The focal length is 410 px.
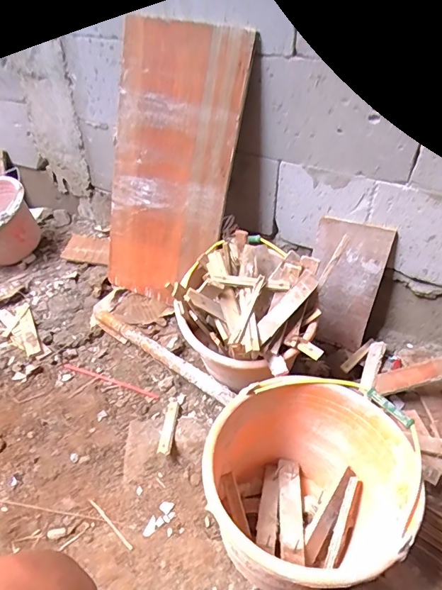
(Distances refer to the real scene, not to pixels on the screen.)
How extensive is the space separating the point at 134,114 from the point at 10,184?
499 millimetres

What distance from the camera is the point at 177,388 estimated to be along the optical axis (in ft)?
3.157

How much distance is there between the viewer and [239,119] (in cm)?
84.5

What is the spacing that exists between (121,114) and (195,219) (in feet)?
0.983

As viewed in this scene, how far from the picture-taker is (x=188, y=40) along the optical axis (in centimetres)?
83.8

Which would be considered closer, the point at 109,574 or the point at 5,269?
the point at 109,574

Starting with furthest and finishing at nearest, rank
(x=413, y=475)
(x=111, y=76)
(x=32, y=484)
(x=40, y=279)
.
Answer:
1. (x=40, y=279)
2. (x=111, y=76)
3. (x=32, y=484)
4. (x=413, y=475)

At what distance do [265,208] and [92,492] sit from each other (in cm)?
74.0

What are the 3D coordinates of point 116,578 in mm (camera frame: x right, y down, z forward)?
(-170, 461, 666)

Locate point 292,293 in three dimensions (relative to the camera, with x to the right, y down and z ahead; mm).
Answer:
(134, -3, 764)

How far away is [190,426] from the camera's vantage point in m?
0.849

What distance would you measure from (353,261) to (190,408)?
0.501m

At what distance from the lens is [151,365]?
3.305ft

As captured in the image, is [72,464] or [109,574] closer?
[109,574]

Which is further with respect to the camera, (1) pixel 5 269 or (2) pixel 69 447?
(1) pixel 5 269

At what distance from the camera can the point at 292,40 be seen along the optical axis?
30.59 inches

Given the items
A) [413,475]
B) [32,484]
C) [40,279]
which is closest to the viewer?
[413,475]

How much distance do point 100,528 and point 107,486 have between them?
78 mm

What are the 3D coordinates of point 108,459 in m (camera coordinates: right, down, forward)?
(-0.225, 0.329, 0.819)

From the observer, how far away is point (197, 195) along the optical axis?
94.8 centimetres

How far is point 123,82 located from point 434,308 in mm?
898

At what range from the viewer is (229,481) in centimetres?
67.4

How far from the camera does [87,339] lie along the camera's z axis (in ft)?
3.551
